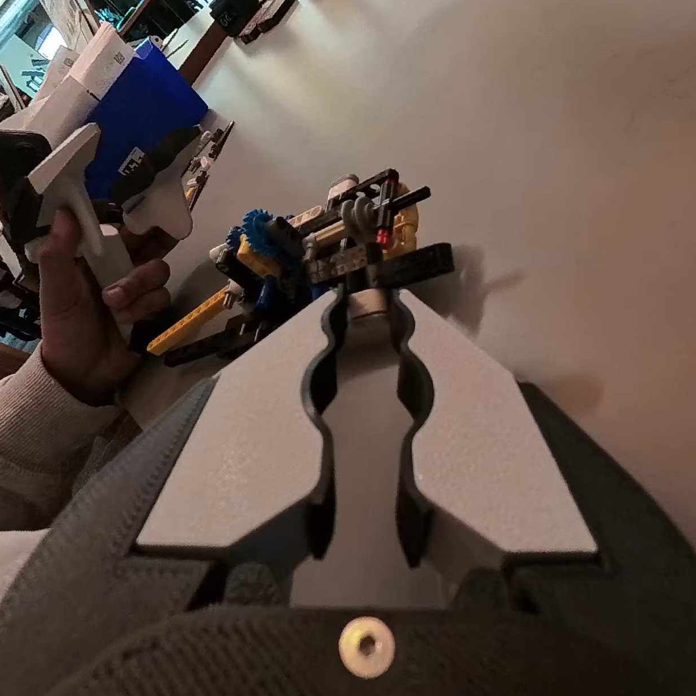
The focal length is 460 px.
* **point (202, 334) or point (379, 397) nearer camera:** Point (379, 397)
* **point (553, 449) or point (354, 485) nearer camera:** Point (553, 449)
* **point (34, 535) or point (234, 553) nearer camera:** Point (234, 553)
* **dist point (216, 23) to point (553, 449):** 40.1 inches
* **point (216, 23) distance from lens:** 32.9 inches
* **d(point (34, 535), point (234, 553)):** 11.1 inches
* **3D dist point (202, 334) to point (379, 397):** 6.9 inches
